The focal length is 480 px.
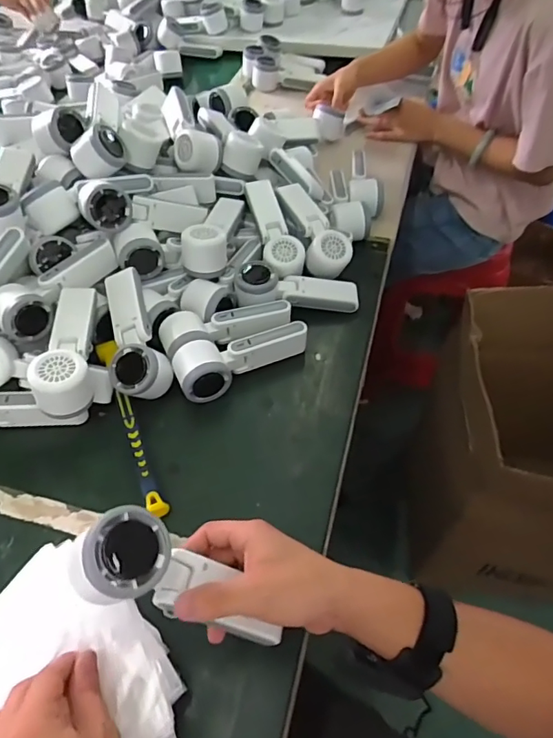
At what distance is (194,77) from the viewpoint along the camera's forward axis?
50.41 inches

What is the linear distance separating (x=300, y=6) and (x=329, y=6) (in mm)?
80

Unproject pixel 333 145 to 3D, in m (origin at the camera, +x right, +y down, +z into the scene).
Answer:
(0.115, -0.454, 0.985)

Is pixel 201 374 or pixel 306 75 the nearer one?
pixel 201 374

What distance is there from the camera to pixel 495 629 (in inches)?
14.36

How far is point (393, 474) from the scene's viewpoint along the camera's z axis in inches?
53.48

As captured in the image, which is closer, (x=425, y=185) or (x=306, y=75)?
(x=425, y=185)

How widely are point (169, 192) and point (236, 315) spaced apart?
230 millimetres

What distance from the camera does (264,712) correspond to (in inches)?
15.21

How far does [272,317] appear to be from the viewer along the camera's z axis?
0.64 meters

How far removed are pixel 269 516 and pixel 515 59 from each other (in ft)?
2.48

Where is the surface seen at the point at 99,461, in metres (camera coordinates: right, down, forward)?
(-0.195, 0.102, 0.536)

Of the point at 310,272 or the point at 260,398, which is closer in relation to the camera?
the point at 260,398

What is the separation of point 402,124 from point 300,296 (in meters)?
0.50

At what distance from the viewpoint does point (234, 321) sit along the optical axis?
1.991ft

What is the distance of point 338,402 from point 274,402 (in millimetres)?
74

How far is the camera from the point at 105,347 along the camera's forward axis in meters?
0.60

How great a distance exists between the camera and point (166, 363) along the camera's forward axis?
56.5cm

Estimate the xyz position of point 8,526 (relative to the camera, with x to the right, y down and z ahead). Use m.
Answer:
(-0.270, 0.158, 0.488)

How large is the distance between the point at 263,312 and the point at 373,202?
0.27 m

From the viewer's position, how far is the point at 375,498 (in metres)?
1.39

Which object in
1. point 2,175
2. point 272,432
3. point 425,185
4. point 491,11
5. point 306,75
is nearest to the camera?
point 272,432

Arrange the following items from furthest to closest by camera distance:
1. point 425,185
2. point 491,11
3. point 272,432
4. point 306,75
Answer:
point 306,75
point 425,185
point 491,11
point 272,432
